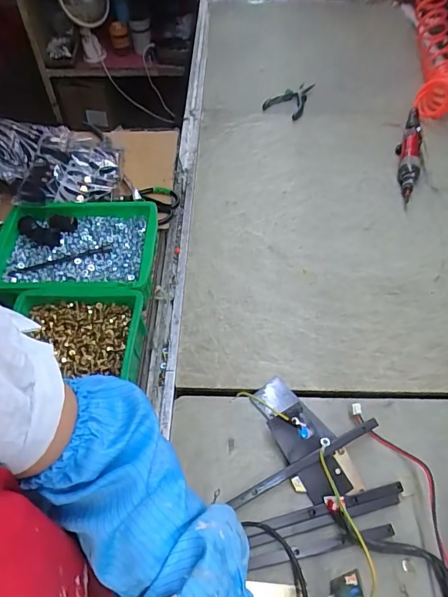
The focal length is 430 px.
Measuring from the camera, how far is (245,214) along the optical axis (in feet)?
2.666

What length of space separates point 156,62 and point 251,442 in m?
1.664

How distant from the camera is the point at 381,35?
1.209 metres

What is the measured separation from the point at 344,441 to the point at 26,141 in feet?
2.476

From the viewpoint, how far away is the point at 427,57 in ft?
3.567

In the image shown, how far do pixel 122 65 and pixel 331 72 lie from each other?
3.215 ft

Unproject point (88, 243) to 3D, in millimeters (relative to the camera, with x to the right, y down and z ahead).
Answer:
(-222, -91, 706)

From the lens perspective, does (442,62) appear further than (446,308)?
Yes

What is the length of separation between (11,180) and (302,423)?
2.088ft

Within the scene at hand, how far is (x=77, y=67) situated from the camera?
5.653ft

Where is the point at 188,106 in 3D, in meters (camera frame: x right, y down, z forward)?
(-0.082, -0.450, 1.006)

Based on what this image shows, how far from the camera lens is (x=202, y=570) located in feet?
0.869

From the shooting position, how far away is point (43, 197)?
0.709 m

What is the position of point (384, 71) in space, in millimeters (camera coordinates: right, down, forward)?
(411, -584, 1105)

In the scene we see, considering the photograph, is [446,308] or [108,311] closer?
[108,311]

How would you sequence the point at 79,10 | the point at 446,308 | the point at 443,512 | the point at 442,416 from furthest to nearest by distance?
the point at 79,10
the point at 446,308
the point at 442,416
the point at 443,512

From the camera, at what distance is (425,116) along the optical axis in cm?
96.5

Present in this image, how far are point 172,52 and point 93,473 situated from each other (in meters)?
1.817

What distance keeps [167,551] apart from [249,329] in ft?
1.339

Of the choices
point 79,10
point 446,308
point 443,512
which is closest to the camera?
point 443,512

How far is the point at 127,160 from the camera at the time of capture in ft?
2.779

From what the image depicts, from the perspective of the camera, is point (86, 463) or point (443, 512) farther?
point (443, 512)

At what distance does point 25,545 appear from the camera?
21.0cm
